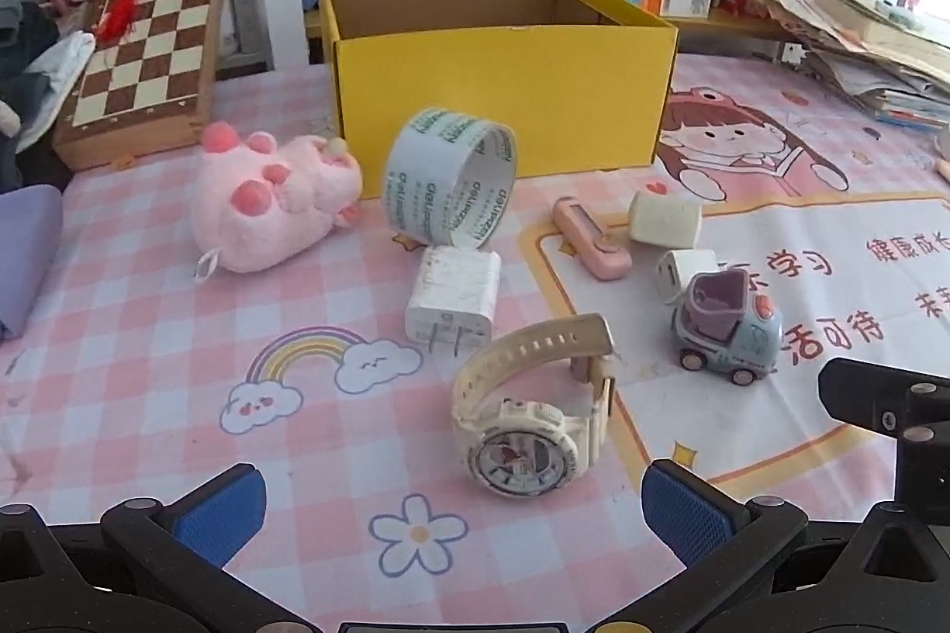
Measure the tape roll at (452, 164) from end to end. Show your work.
Real span ≈ 7.5 cm
Opposite edges: (429, 243), (467, 115)
Apparent span = sqrt((467 - 429)^2 + (243 - 115)^2) = 134 px
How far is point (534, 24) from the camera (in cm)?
52.4
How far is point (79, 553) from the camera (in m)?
0.078
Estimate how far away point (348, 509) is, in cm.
23.8
